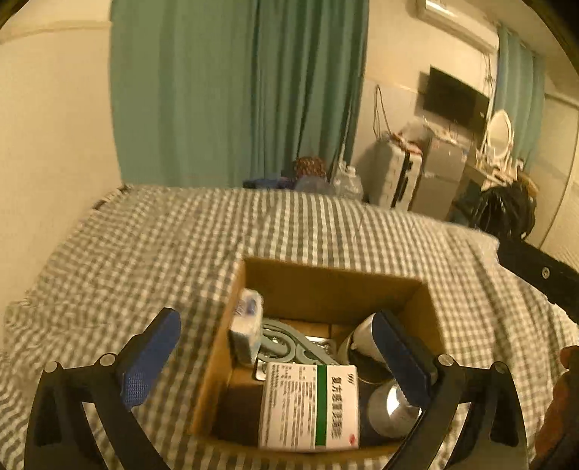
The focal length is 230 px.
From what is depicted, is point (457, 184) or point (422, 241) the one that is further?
point (457, 184)

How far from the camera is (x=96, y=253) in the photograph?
1.020 feet

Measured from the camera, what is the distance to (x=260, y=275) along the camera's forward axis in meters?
0.243

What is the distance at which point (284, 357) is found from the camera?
0.759 ft

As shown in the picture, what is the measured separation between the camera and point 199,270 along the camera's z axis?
13.25 inches

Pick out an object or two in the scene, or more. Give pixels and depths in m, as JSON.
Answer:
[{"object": "bed", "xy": [152, 242], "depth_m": 0.365}, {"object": "cardboard box", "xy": [323, 288], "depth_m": 0.248}, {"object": "small blue-and-white packet", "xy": [247, 326], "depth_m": 0.201}]

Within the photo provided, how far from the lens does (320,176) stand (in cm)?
198.3

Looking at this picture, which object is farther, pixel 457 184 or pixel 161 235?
pixel 457 184

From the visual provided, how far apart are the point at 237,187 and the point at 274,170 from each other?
1.664ft

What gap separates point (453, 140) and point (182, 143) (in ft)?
6.173

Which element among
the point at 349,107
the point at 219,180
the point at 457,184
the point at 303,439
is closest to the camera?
the point at 303,439

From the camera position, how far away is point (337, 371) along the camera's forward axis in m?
0.161

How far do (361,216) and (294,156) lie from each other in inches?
68.06

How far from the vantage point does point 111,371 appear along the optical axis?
5.1cm

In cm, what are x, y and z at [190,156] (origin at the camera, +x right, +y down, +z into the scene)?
(-44.9, -36.5, 95.7)

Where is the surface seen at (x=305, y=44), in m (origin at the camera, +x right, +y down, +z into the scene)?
(0.160, -1.578, 1.460)

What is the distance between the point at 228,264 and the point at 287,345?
0.529 ft

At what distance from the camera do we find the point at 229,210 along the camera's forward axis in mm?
468
